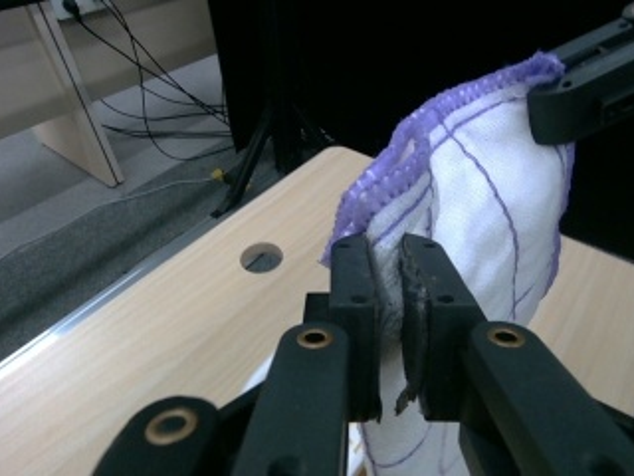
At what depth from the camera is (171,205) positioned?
5.108 feet

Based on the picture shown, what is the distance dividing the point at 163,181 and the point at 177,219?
234mm

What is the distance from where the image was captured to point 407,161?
0.398 feet

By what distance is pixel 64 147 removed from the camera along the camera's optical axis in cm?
173.7

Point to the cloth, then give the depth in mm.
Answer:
(484, 199), 137 mm

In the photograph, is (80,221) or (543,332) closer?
(543,332)

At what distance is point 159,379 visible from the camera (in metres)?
0.401

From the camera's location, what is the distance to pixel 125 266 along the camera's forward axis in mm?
1362

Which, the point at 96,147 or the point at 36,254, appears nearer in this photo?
the point at 36,254

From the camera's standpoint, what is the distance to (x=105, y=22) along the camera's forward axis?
1.385m

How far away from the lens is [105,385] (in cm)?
40.0

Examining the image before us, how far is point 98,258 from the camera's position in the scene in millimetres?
1387

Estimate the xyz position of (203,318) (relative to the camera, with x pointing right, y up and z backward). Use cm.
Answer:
(-11.5, -8.2, -44.9)

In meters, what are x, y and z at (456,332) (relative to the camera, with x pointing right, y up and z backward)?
(0.023, -0.016, -0.070)

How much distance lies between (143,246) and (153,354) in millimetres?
1078

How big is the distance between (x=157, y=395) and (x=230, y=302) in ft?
0.371

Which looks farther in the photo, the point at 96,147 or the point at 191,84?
the point at 191,84

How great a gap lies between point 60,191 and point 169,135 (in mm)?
477
